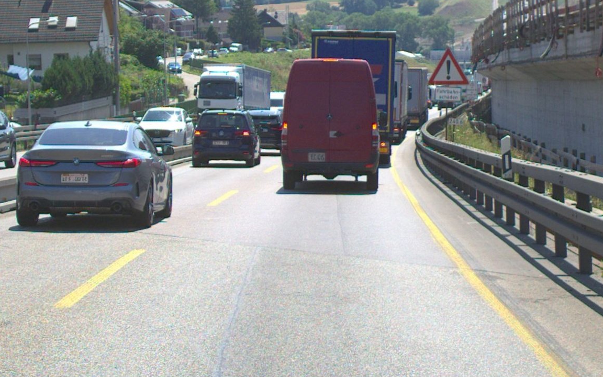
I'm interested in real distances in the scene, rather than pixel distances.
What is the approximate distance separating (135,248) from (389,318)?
6888mm

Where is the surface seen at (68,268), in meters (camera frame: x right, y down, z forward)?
(-2.28, 0.78, 17.53)

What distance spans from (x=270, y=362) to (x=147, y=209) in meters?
12.0

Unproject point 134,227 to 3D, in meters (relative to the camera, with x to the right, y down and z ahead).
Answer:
(-2.21, 0.51, 23.69)

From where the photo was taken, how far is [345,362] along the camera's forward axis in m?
11.1

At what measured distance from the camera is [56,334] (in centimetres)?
1239

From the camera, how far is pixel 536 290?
16.0m

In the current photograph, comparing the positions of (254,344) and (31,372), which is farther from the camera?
(254,344)

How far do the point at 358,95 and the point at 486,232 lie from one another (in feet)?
38.3

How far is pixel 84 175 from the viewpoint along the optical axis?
74.2 feet

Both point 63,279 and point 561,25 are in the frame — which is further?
point 561,25

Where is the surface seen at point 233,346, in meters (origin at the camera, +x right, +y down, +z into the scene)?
(-0.44, 1.03, 11.79)

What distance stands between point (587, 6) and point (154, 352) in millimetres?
35758

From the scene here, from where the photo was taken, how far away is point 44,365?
10.8m

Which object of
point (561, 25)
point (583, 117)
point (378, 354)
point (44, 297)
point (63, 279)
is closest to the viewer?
point (378, 354)

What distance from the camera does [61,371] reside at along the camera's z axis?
34.8 feet

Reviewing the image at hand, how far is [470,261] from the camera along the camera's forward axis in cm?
1898

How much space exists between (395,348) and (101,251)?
8388mm

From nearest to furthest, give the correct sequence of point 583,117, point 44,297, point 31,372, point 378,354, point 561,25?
point 31,372
point 378,354
point 44,297
point 561,25
point 583,117

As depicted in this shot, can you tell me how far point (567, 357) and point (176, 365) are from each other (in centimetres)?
252

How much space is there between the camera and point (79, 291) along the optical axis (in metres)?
15.3

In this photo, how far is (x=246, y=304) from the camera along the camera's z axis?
47.9 ft

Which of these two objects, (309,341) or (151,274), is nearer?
(309,341)
